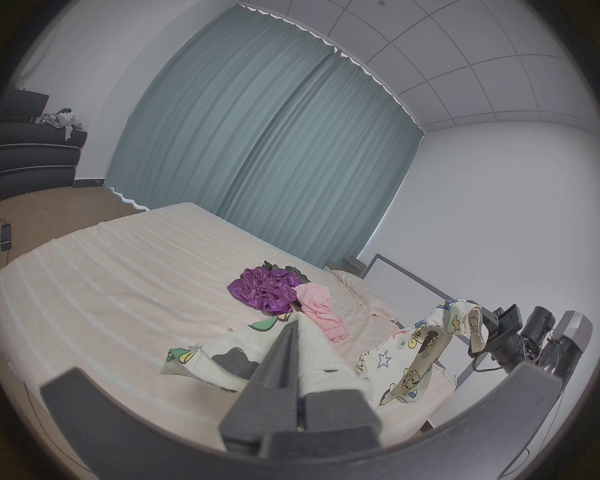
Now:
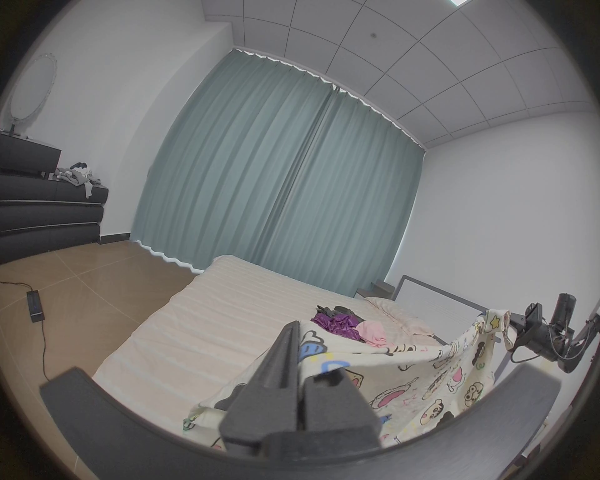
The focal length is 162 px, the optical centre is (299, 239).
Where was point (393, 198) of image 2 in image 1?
[379, 173]
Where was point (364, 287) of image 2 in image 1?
[335, 261]
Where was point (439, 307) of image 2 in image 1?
[408, 292]
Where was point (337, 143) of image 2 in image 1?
[326, 104]
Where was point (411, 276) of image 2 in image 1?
[383, 256]
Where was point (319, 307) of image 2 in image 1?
[265, 263]
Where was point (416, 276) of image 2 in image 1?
[389, 256]
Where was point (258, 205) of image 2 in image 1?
[230, 156]
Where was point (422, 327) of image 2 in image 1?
[386, 310]
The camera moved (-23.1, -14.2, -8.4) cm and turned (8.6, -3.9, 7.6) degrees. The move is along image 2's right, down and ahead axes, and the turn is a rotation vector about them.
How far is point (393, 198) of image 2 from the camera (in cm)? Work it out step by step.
Match in image 1: (379, 173)
Lens distortion: too large to triangulate
Depth ~ 196.5 cm
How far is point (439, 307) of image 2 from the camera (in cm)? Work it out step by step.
Match in image 1: (408, 292)
Lens distortion: too large to triangulate
Depth ~ 118.7 cm
